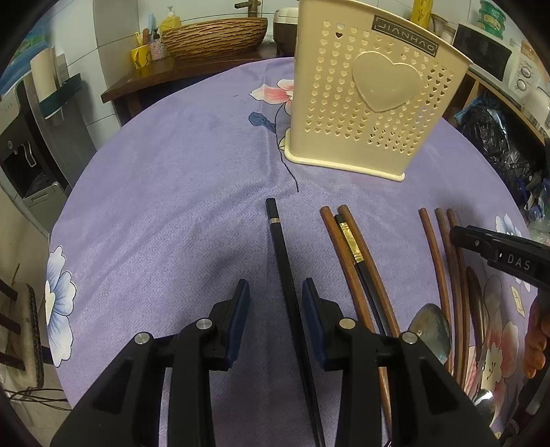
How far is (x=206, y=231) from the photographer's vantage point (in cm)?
14.5

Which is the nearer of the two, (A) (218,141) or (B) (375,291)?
(B) (375,291)

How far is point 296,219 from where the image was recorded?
0.155 metres

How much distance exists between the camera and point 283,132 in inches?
8.34

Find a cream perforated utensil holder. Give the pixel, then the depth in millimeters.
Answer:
(371, 100), 124 millimeters

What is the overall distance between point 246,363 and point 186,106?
0.313 m

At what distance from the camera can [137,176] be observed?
171 mm

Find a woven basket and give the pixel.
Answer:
(213, 34)

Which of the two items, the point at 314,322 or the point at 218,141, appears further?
the point at 218,141

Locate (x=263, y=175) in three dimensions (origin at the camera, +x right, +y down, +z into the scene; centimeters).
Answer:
(-1.0, -4.7, 17.5)

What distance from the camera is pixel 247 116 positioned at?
22.9 centimetres

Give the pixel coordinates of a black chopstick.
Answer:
[280, 248]

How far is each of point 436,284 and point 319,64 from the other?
0.623 ft

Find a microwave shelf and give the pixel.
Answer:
[495,55]

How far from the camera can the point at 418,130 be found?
13.8 centimetres

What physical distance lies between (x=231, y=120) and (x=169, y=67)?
0.538 metres

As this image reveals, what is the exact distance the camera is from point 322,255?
0.464 ft

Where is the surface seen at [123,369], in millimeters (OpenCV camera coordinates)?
(-53, 48, 47)

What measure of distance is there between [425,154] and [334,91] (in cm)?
20.1

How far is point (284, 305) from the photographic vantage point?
0.122 metres

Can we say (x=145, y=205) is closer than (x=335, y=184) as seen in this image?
Yes
